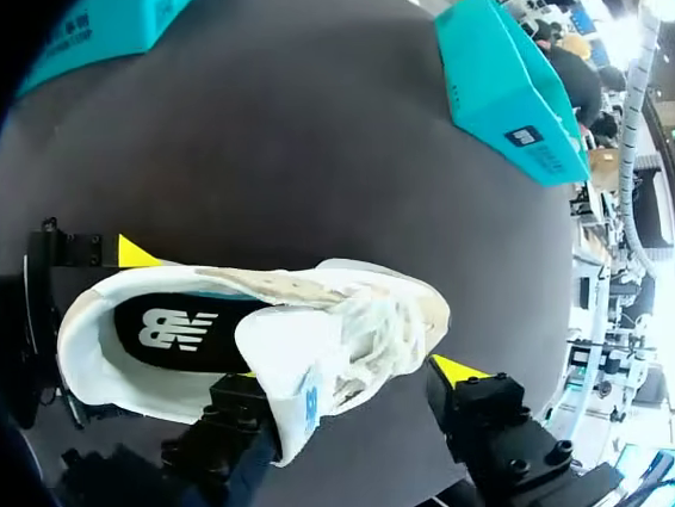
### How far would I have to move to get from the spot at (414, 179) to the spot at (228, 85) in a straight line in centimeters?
around 22.6 centimetres

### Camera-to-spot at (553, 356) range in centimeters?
around 47.5 centimetres

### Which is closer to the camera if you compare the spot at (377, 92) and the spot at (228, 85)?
the spot at (228, 85)

